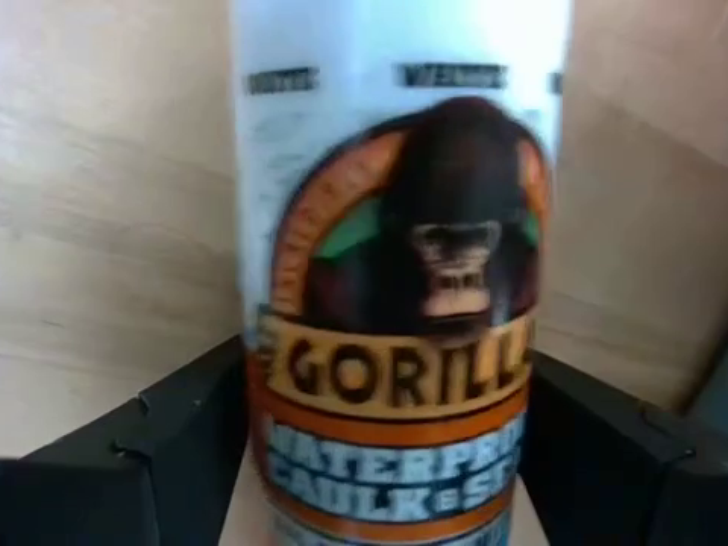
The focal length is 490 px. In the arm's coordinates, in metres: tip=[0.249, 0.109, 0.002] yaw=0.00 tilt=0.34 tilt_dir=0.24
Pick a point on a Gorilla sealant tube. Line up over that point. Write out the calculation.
Gorilla sealant tube: pixel (401, 288)
Spot straight below the gripper: (381, 362)
Error right in the picture ≈ -0.014 m (measured in the arm's xy plane; from this camera angle, the point appears right of the landing spot)
Error up in the picture ≈ 0.029 m
Picture right, in the arm's axes = (cos(yaw), sin(yaw)) = (cos(0.00), sin(0.00)) = (1.000, 0.000)
Picture up, in the arm's axes = (-sin(yaw), cos(yaw)) = (0.000, 1.000)
Move = error right * picture right + error up * picture up = -0.014 * (1.000, 0.000) + 0.029 * (0.000, 1.000) = (-0.014, 0.029) m
Goal = tip + move = (0.249, 0.109) + (-0.014, 0.029) = (0.235, 0.138) m
Distance to move = sqrt((-0.014)^2 + 0.029^2) = 0.032 m
Already lined up (within 0.02 m)? 0.032 >= 0.02, so no
